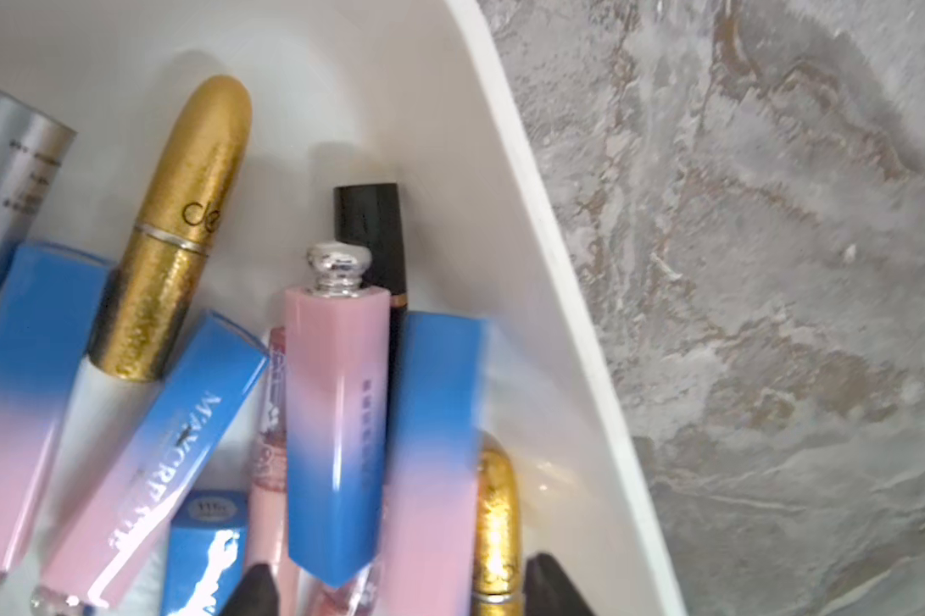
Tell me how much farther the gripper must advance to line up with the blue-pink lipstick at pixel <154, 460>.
4.2 centimeters.
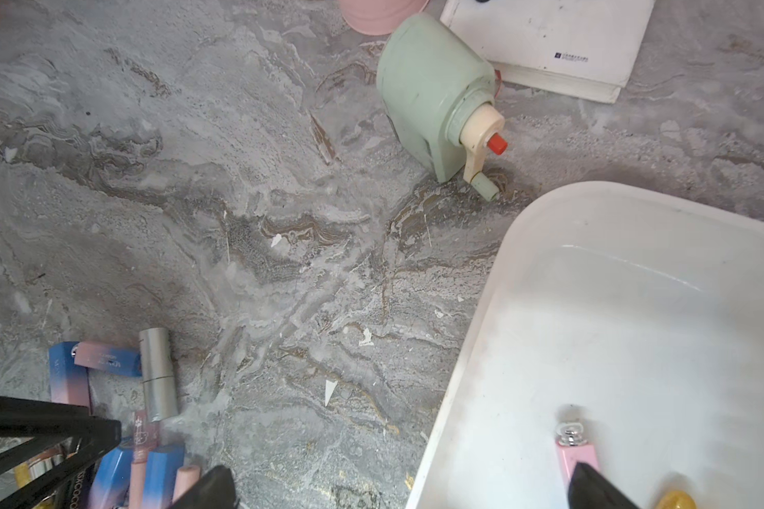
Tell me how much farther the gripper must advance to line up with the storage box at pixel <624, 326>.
14.0 centimeters.
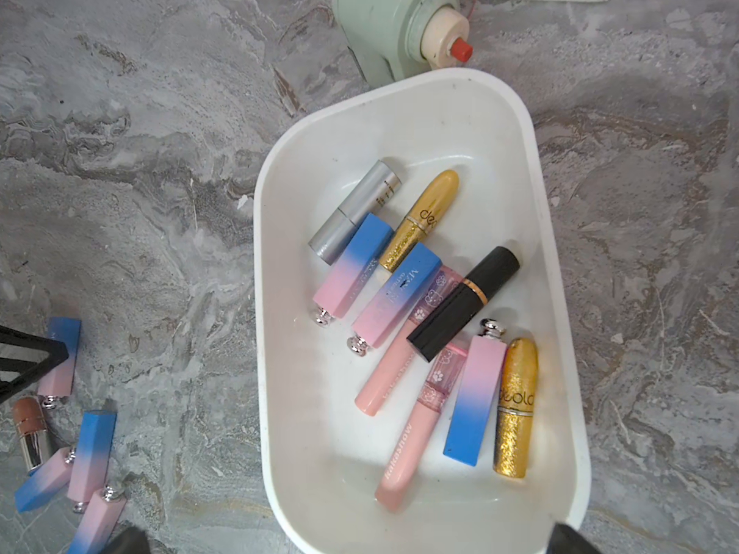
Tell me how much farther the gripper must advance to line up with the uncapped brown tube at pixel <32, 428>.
23.6 centimeters.
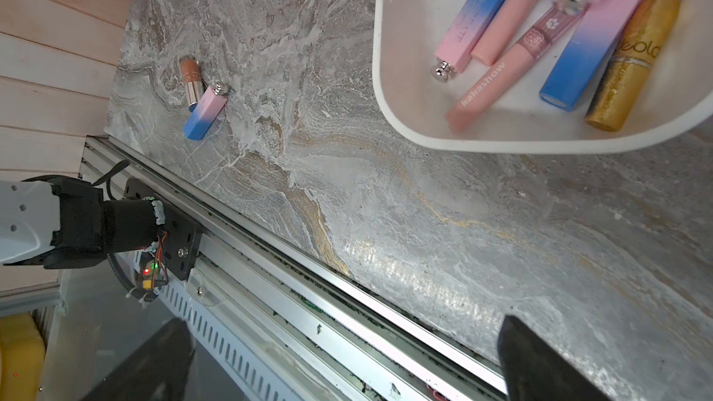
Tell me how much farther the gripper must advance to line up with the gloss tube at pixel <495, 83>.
15.2 centimeters.
